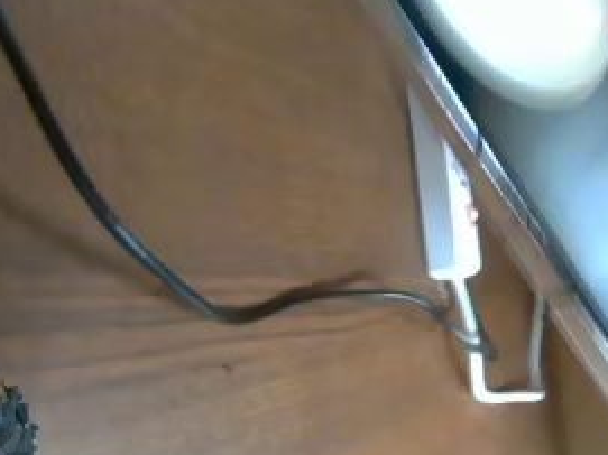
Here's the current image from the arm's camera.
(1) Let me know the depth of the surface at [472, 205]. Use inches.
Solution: Approximately 21.7 in
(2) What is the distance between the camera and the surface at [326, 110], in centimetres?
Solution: Approximately 41.9 cm
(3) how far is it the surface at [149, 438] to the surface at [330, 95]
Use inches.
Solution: Approximately 9.1 in
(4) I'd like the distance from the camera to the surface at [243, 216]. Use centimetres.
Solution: Approximately 33.7 cm
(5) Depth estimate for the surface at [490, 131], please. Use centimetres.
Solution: Approximately 13.3 cm
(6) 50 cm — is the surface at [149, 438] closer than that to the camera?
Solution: Yes
